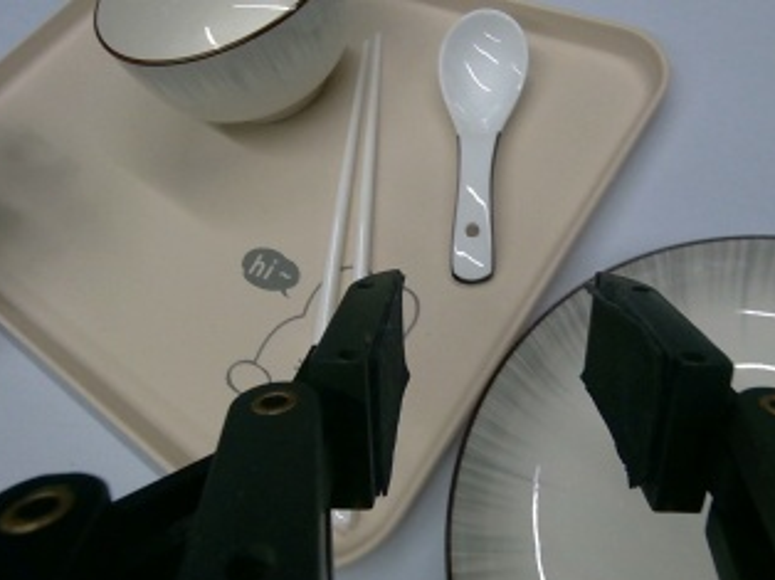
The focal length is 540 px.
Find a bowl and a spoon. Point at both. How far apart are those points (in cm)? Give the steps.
Bowl: pixel (235, 60), depth ≈ 21.5 cm
Spoon: pixel (482, 62), depth ≈ 24.9 cm
Difference across the image ≈ 10.3 cm
Depth difference = 24.9 − 21.5 = 3.4 cm
Distance = √(difference across the image² + depth difference²) = √(10.3² + 3.4²) = 10.8 cm
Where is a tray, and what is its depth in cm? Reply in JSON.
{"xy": [141, 213], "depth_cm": 27.0}
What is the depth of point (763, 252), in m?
0.17
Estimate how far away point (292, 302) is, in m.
0.23
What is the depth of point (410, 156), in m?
0.25
